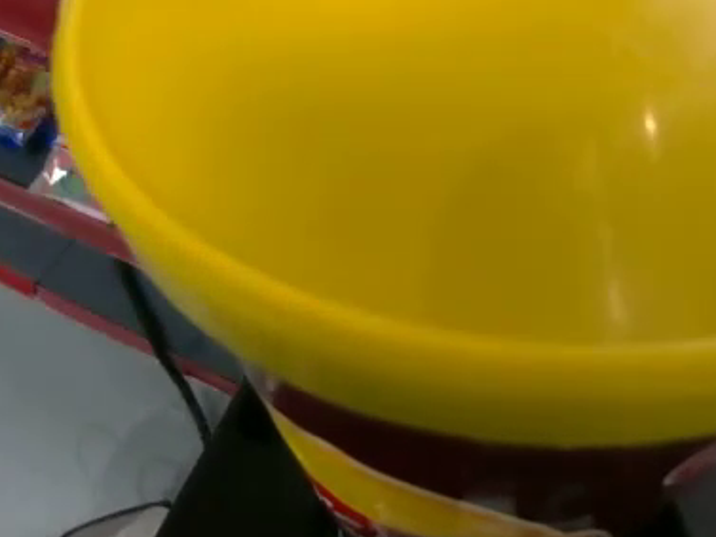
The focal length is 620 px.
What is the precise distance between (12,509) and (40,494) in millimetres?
53

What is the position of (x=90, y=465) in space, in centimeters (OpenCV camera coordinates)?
(-48.3, 36.1, 117.5)

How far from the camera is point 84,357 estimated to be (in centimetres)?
126.1

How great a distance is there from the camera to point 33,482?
1.179m

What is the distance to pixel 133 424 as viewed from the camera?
1.194m

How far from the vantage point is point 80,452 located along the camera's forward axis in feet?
3.896

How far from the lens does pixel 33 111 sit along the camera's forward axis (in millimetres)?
882

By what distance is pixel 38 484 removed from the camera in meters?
1.176

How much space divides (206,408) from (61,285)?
0.367m

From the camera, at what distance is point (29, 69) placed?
2.986 ft

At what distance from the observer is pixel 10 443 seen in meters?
1.215

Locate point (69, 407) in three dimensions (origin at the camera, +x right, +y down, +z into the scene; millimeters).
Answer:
(-542, 264, 1227)

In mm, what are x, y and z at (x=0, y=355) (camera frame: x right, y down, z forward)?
(-698, 173, 1288)

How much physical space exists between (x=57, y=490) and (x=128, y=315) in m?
0.333

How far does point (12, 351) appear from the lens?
128.9 cm

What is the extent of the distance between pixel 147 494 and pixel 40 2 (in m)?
0.946
